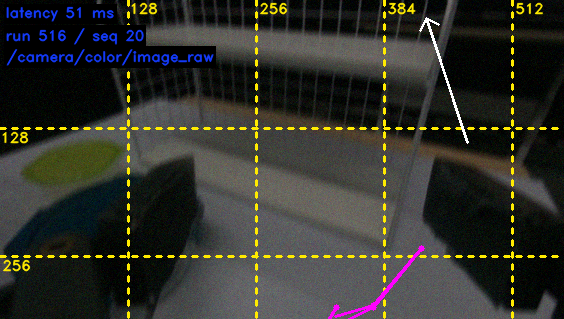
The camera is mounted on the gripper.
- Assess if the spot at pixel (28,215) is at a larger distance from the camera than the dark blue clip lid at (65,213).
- yes
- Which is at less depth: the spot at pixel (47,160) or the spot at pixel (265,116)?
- the spot at pixel (47,160)
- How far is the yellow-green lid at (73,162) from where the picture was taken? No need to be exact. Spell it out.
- three hundred sixty-six millimetres
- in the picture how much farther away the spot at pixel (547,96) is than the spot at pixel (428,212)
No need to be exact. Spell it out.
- one thousand two hundred eighty-five millimetres
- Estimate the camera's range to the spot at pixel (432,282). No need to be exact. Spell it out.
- two hundred eighty-three millimetres
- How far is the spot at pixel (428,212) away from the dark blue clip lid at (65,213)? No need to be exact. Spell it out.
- three hundred eight millimetres
